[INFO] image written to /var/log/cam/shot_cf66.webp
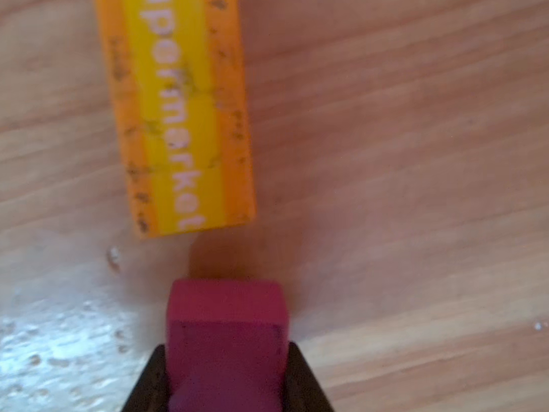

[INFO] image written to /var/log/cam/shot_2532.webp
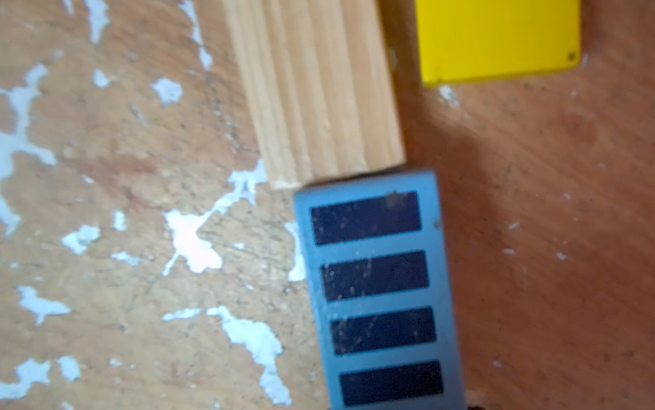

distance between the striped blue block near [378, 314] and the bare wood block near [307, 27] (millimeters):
57
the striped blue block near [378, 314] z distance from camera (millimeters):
83
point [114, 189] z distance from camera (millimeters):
111
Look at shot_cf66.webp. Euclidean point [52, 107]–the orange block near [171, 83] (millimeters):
36
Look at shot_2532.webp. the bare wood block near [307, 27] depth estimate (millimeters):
81
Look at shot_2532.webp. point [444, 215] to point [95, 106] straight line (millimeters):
89
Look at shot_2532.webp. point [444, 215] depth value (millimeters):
92
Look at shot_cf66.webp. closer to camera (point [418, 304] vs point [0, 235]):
point [0, 235]
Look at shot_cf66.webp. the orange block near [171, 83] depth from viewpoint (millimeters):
67
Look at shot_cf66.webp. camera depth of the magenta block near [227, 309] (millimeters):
81
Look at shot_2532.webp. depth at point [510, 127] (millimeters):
85
